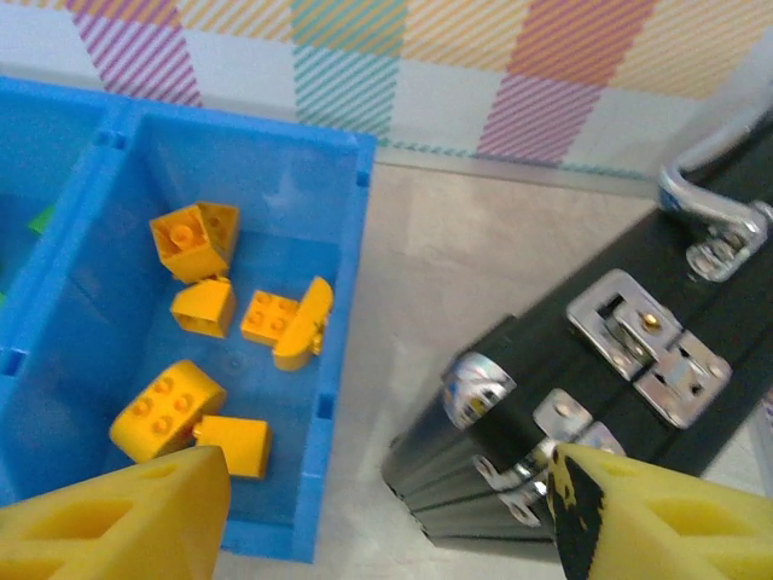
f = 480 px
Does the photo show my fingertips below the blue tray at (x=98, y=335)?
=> Yes
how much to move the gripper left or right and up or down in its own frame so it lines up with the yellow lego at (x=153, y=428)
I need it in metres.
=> Left: 0.132 metres / down: 0.116 metres
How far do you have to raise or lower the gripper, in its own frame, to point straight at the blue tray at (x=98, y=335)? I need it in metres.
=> Down: 0.065 metres
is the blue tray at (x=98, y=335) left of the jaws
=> Yes
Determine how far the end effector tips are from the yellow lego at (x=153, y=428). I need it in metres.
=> Approx. 0.224 metres
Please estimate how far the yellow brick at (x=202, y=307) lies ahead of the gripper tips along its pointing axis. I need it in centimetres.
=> Approx. 20.7 centimetres
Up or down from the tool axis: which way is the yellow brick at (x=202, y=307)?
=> Down
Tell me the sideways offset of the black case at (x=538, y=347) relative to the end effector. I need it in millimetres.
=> Right: 42 millimetres
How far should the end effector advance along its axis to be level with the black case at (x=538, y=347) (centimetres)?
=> Approx. 4.3 centimetres
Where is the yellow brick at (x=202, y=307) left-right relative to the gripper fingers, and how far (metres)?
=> Left: 0.120 metres
